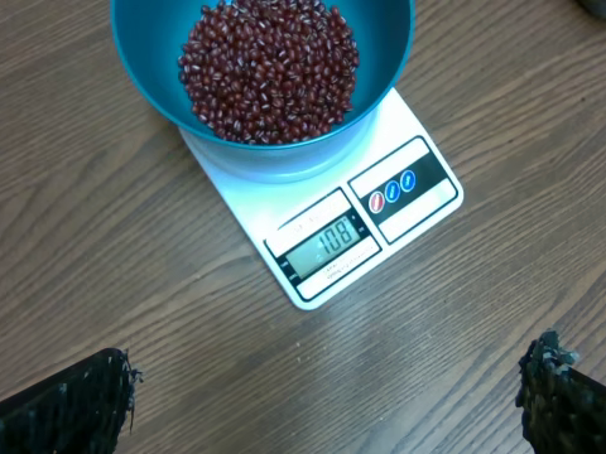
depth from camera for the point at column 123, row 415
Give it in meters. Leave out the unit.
0.098
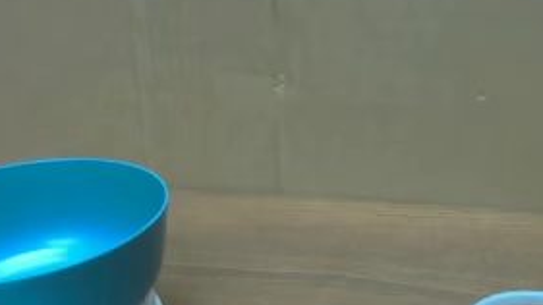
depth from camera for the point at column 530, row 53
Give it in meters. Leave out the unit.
0.542
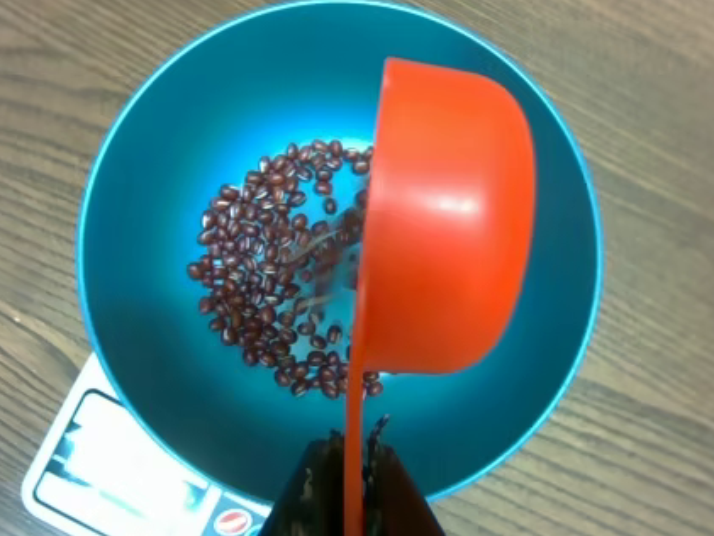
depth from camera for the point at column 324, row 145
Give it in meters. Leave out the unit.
0.238
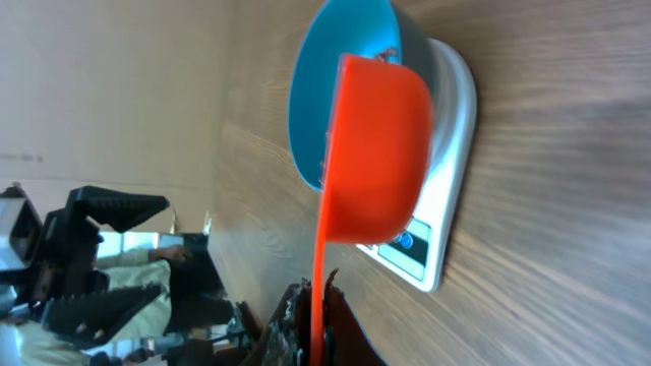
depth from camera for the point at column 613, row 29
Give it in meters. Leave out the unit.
0.197
